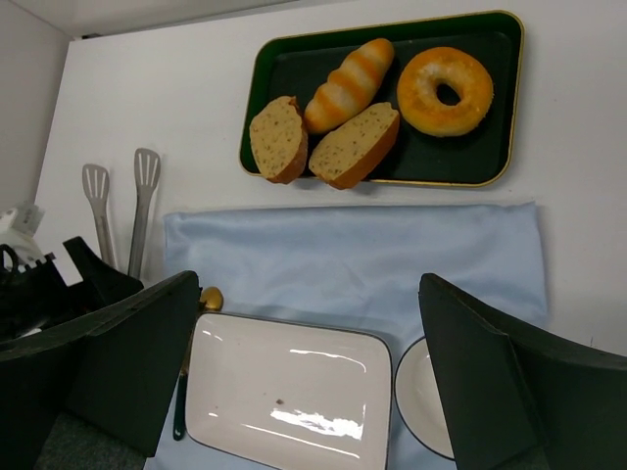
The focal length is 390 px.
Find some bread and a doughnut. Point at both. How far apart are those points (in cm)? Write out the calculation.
Bread: pixel (351, 151), depth ≈ 39.5 cm
Doughnut: pixel (438, 66), depth ≈ 37.8 cm
Gap in the image plane ≈ 11.8 cm
Depth gap = 39.5 − 37.8 = 1.7 cm
Distance = √(gap in the image plane² + depth gap²) = √(11.8² + 1.7²) = 11.9 cm
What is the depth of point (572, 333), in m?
0.338
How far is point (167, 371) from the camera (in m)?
0.122
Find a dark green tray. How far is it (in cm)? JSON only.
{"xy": [292, 66], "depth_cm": 49.6}
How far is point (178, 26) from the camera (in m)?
0.602
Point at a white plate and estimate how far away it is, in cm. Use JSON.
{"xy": [290, 397], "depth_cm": 42.8}
